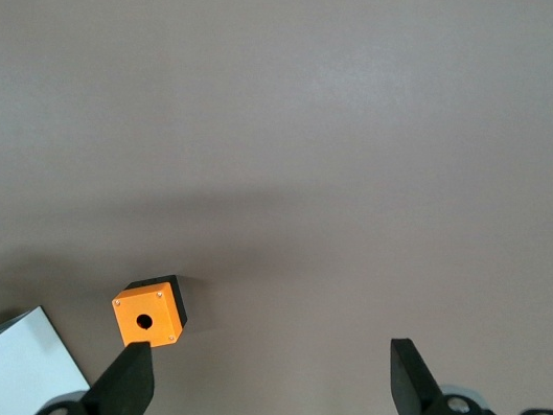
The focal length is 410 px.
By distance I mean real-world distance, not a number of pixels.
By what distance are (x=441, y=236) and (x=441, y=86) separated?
215 millimetres

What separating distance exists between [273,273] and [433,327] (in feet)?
0.85

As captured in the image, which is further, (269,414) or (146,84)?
(269,414)

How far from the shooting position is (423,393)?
113mm

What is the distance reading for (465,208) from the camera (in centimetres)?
57.2

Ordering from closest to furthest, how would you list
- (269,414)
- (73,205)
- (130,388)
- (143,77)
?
1. (130,388)
2. (143,77)
3. (73,205)
4. (269,414)

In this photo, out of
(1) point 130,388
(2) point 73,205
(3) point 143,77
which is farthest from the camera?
(2) point 73,205

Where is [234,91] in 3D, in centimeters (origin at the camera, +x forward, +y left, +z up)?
(55.4, 5.7, 15.9)

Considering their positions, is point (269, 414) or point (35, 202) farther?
point (269, 414)

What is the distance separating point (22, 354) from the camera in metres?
0.55

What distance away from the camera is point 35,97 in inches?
22.33

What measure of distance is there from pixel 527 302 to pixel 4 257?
785 millimetres

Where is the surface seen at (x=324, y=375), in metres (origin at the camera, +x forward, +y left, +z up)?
(0.633, -0.076, -0.263)

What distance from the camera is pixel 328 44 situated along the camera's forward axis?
1.758 ft

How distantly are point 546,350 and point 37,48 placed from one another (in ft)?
2.84

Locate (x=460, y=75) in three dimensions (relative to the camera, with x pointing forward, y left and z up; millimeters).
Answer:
(536, -253, 181)

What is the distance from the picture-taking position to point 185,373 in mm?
641

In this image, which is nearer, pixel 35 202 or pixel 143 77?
pixel 143 77

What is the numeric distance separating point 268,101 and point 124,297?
12.85 inches

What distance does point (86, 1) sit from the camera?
1.770ft

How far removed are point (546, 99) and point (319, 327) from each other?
46.2cm

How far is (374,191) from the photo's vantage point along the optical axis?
22.56 inches

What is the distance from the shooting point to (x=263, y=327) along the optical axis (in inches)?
24.44
